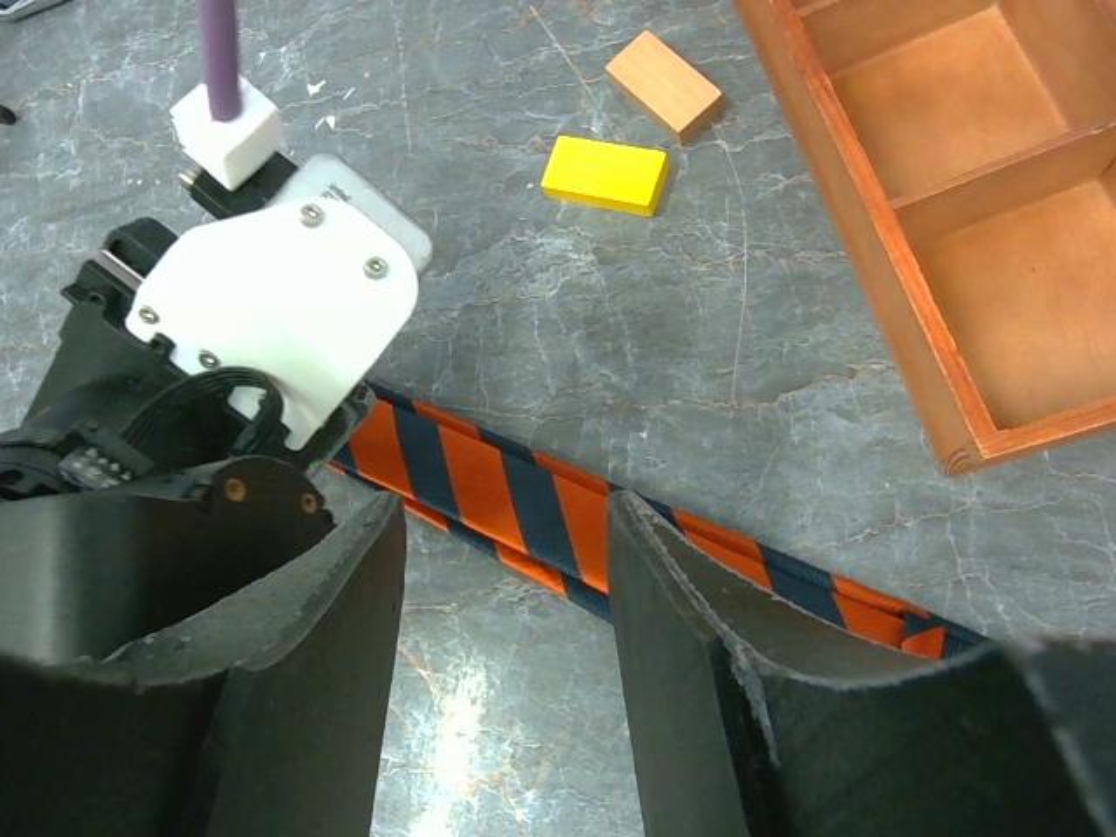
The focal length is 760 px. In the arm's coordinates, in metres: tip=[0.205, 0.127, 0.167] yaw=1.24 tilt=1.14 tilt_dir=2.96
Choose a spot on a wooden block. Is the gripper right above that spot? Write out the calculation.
Wooden block: pixel (653, 74)
Going straight down, the gripper lands at: (636, 552)
Error right in the image ≈ 0.018 m
Error up in the image ≈ 0.203 m
Image right, in the arm's axes = (cos(yaw), sin(yaw)) = (cos(1.24), sin(1.24)) = (0.325, 0.946)
Image up, in the arm's axes = (-sin(yaw), cos(yaw)) = (-0.946, 0.325)
Move = error right × image right + error up × image up = 0.018 × (0.325, 0.946) + 0.203 × (-0.946, 0.325) = (-0.186, 0.083) m
New position = tip + move = (0.205, 0.127) + (-0.186, 0.083) = (0.019, 0.210) m
Distance to move = √((-0.186)² + 0.083²) = 0.204 m
Lined up (within 0.02 m)? 0.204 ≥ 0.02, so no
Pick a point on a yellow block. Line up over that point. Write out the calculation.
Yellow block: pixel (605, 175)
Going straight down, the gripper lands at: (636, 552)
Error right in the image ≈ -0.004 m
Error up in the image ≈ 0.158 m
Image right, in the arm's axes = (cos(yaw), sin(yaw)) = (cos(1.24), sin(1.24)) = (0.325, 0.946)
Image up, in the arm's axes = (-sin(yaw), cos(yaw)) = (-0.946, 0.325)
Move = error right × image right + error up × image up = -0.004 × (0.325, 0.946) + 0.158 × (-0.946, 0.325) = (-0.151, 0.048) m
New position = tip + move = (0.205, 0.127) + (-0.151, 0.048) = (0.054, 0.175) m
Distance to move = √((-0.151)² + 0.048²) = 0.158 m
Already lined up (within 0.02 m)? 0.158 ≥ 0.02, so no
